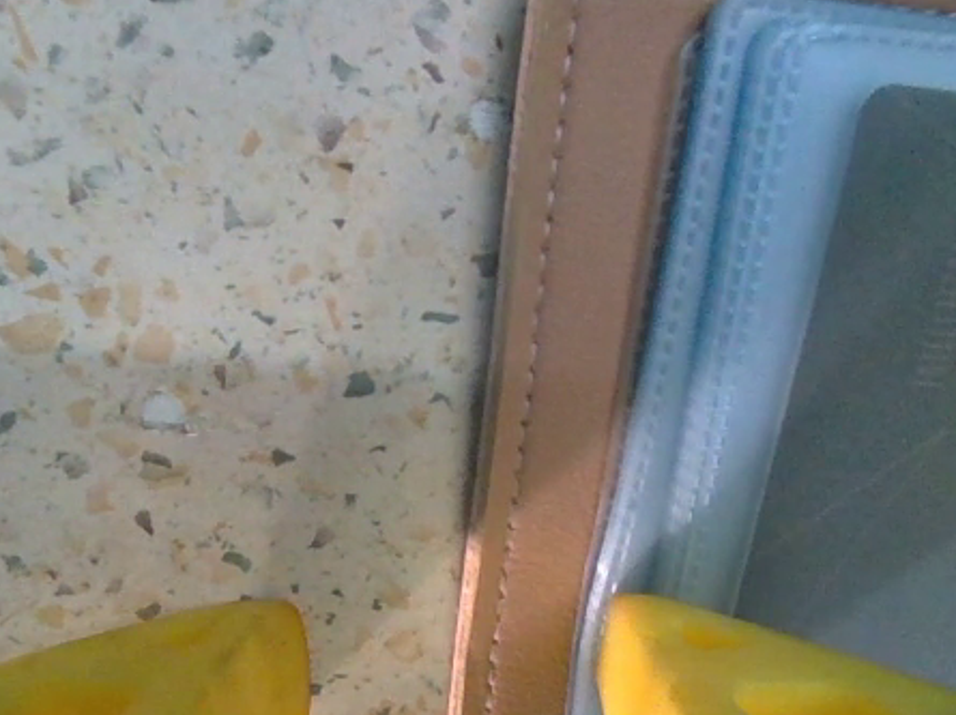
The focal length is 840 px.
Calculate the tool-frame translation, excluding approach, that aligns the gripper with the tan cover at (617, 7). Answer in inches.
Move 0.6 in right and 2.5 in up.

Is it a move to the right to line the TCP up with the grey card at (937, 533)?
yes

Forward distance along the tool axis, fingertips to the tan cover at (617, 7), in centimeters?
Something like 1.2 cm.

